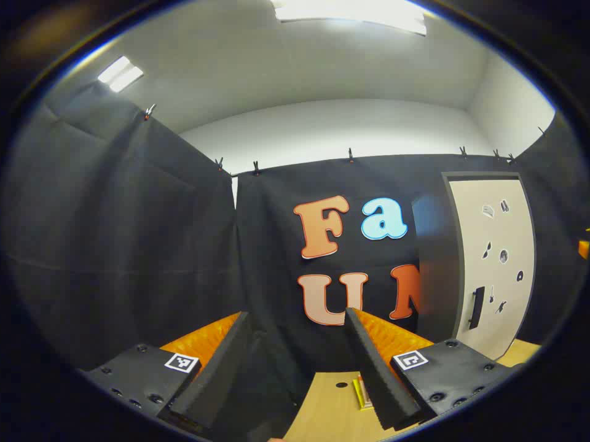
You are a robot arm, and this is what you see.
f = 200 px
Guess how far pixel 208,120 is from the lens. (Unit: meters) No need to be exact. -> 1.9 m
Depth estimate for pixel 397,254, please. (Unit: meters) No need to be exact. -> 0.8 m
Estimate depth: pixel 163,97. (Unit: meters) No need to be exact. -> 1.3 m
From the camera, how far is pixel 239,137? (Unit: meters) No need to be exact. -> 1.7 m
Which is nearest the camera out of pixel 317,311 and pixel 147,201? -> pixel 147,201
